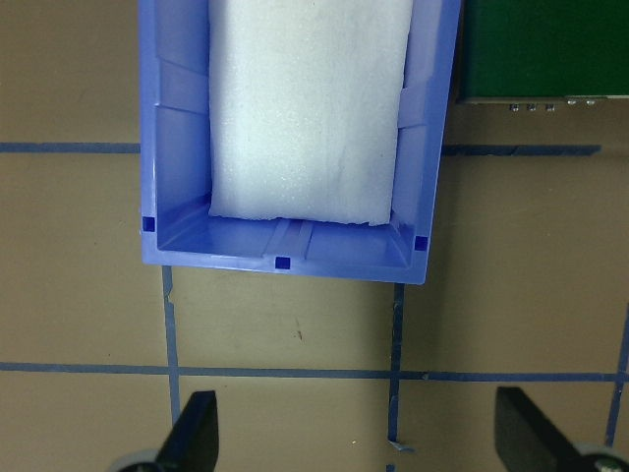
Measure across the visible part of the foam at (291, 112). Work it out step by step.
Real span ~ 15.9 cm
Opposite edges: (210, 112), (396, 112)
Span in the image = 396 - 210 = 186 px
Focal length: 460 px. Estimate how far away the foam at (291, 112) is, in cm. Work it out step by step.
Depth = focal length * real span / span in the image = 460 * 15.9 / 186 = 39.3 cm
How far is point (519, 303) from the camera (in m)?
0.467
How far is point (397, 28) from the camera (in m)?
0.372
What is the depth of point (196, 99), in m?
0.365
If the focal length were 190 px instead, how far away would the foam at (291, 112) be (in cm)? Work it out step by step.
Depth = focal length * real span / span in the image = 190 * 15.9 / 186 = 16.2 cm
